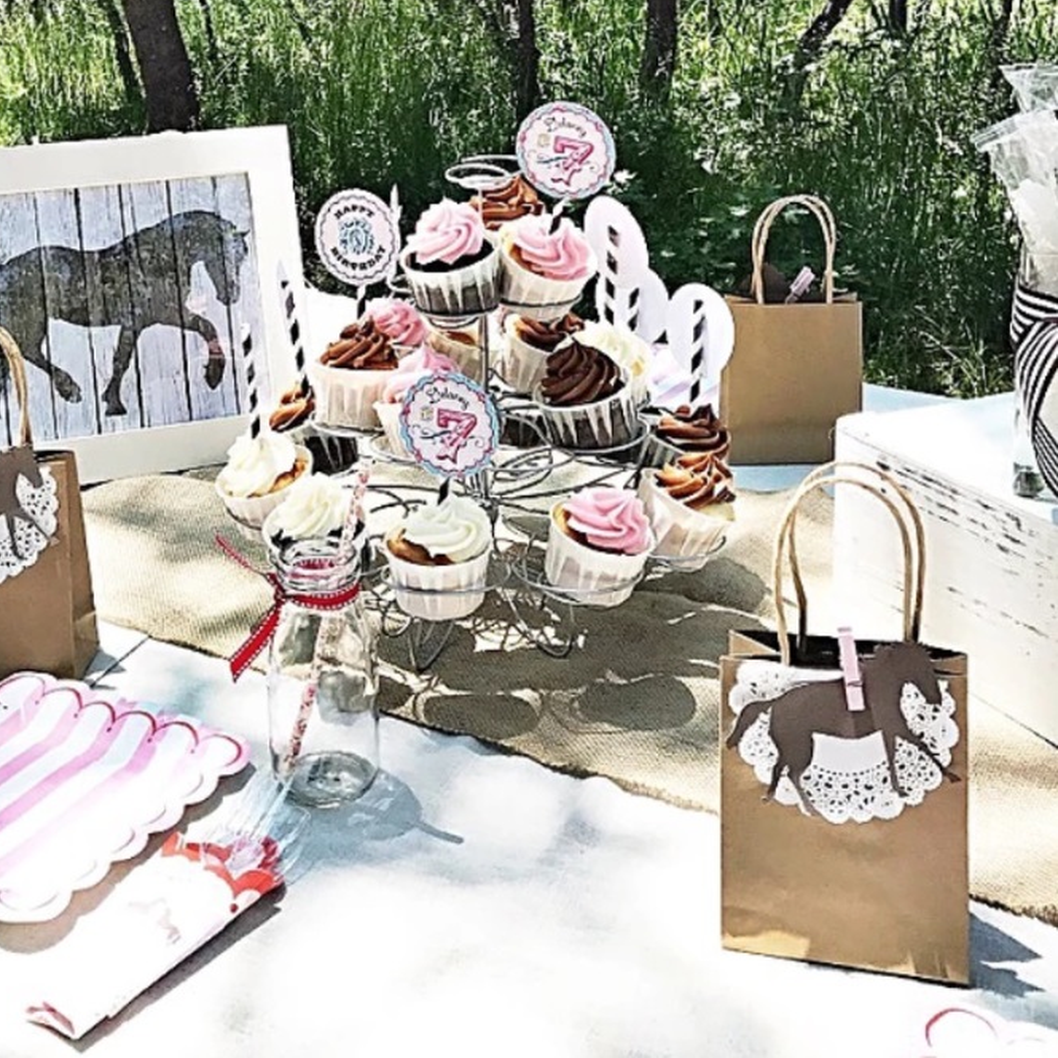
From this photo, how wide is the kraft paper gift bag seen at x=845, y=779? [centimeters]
11.4 centimeters

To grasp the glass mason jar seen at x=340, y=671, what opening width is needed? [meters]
0.057 meters

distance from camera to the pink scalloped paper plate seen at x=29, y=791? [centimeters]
141.5 centimeters

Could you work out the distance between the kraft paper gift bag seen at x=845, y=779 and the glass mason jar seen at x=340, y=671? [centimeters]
29.6 centimeters

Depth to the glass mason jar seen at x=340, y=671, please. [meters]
1.426 meters

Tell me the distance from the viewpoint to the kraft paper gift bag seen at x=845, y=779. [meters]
1.250 meters

